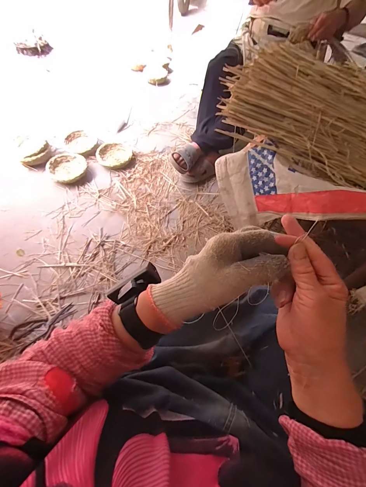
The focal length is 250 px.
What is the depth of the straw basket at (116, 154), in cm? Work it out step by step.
Edges: (95, 156), (133, 156)
Real size ≈ 20.3 cm
Size in the image = 133 − 95 = 38 px
Depth = focal length × real size ÷ size in the image = 250 × 20.3 ÷ 38 = 133.6 cm
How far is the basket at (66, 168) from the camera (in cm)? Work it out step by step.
Edges: (45, 168), (87, 168)
Real size ≈ 21.2 cm
Size in the image = 87 − 45 = 42 px
Depth = focal length × real size ÷ size in the image = 250 × 21.2 ÷ 42 = 126.2 cm
